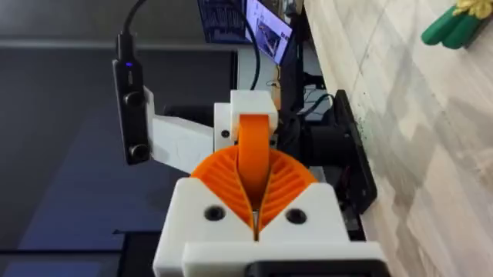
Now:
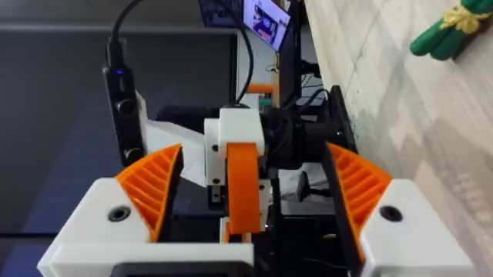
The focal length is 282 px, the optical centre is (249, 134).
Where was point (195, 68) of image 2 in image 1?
[195, 83]
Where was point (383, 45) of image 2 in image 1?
[389, 43]
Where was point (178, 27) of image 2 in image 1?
[179, 44]
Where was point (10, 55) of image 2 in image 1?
[13, 69]
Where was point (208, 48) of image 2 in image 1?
[209, 64]
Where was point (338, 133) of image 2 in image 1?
[345, 136]
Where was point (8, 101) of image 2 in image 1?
[8, 114]
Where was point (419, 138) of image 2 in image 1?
[431, 127]
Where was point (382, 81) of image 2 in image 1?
[390, 79]
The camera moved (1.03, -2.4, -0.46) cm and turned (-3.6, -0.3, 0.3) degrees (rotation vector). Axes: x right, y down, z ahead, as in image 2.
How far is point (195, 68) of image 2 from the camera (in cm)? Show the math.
In image 1: (195, 83)
Lens distortion: small
Without the rotation = (195, 83) rotated by (3.6, 0.3, -0.3) degrees = (195, 65)
Disparity in y = 65 - 68 = -3 px, too small to triangulate
Depth ≈ 326.0 cm
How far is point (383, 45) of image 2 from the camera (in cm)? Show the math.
In image 1: (389, 43)
Lens distortion: small
Without the rotation = (389, 43) rotated by (3.6, 0.3, -0.3) degrees = (394, 22)
Disparity in y = 22 - 45 = -23 px
Pixels from centre = 22 - 134 = -112 px
Depth = (focal length · move down - pixels from centre · move ahead) / disparity = (282 · (-2.4) - (-112) · (-0.46)) / (-23) = (-676.8 - 51.52) / (-23) = -728.32 / (-23) = 31.7 cm
